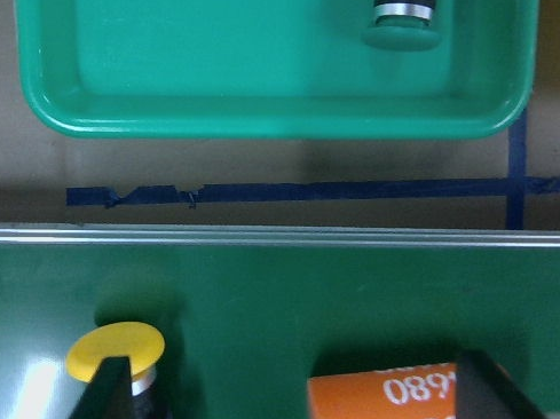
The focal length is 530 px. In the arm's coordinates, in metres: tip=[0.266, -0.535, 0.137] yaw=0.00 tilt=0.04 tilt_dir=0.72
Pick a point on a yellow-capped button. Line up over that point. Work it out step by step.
Yellow-capped button: pixel (135, 339)
Going straight down, the gripper lands at: (274, 292)
Gap right in the picture ≈ -0.059 m
Gap up in the picture ≈ -0.014 m
Picture right, in the arm's axes = (cos(yaw), sin(yaw)) = (cos(0.00), sin(0.00)) = (1.000, 0.000)
Picture up, in the arm's axes = (-sin(yaw), cos(yaw)) = (0.000, 1.000)
Move = gap right × picture right + gap up × picture up = -0.059 × (1.000, 0.000) + (-0.014) × (0.000, 1.000) = (-0.059, -0.014) m
Target = tip + move = (0.266, -0.535) + (-0.059, -0.014) = (0.207, -0.549) m
Length of the move = √((-0.059)² + (-0.014)²) = 0.061 m
Lined up to begin with (within 0.02 m)? 0.061 ≥ 0.02, so no
